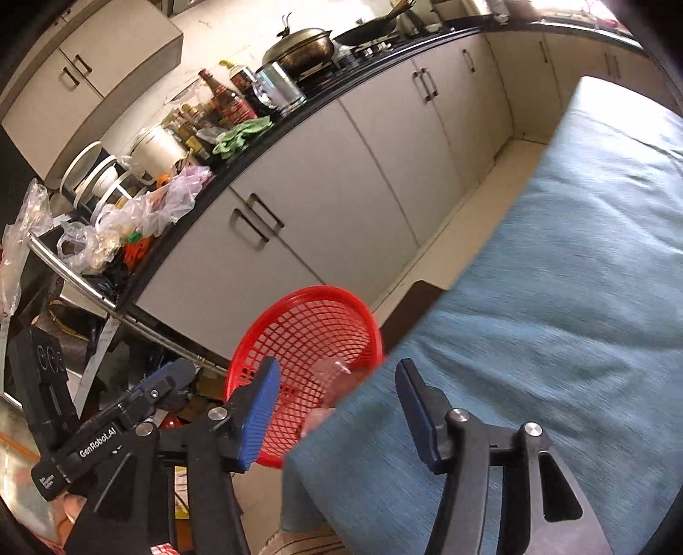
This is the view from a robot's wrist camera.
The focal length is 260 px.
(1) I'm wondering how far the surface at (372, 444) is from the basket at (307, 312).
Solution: 23.4 cm
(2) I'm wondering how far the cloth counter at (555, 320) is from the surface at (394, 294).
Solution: 97.1 cm
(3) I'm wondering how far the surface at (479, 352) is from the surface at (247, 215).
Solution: 63.0 cm
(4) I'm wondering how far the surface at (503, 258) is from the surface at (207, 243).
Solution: 63.4 cm
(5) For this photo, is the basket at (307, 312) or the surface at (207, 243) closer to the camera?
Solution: the basket at (307, 312)
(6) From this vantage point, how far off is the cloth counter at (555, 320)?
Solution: 9.5 cm
